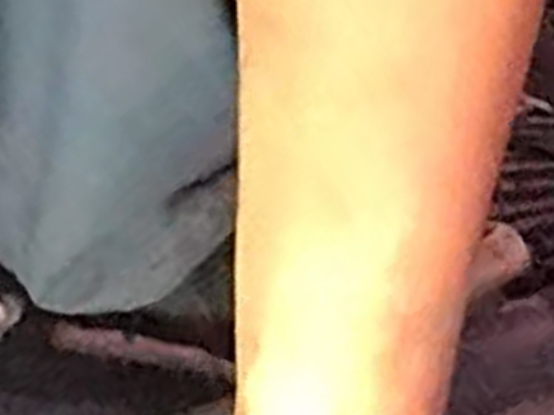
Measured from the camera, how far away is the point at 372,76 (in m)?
0.251

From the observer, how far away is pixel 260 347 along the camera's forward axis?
0.262m

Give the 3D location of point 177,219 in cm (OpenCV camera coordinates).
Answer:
(-3.8, 0.5, 45.3)

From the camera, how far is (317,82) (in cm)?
26.0

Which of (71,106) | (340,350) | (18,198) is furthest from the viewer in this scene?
(18,198)

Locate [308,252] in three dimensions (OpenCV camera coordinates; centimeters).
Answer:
(0.7, 1.0, 25.7)

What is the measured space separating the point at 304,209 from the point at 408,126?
0.030 metres

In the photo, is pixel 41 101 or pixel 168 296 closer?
pixel 41 101

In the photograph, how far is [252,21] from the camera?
11.25 inches

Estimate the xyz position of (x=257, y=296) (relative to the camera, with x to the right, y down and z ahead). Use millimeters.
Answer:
(-4, 20, 267)

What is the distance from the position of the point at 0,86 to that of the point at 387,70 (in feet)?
0.505

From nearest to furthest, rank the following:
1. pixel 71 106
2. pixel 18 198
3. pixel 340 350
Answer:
1. pixel 340 350
2. pixel 71 106
3. pixel 18 198

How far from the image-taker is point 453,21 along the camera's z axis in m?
0.251

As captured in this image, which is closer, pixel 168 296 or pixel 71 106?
pixel 71 106

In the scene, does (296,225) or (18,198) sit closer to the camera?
(296,225)

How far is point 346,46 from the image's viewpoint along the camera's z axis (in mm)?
256

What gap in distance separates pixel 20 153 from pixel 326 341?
0.186m

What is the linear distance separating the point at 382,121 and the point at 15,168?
20.0 centimetres

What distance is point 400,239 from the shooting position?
24.7 cm

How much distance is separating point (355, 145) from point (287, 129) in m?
0.020

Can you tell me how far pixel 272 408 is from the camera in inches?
10.04

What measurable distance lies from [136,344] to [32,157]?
5.40 inches

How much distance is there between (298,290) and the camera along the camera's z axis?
258mm
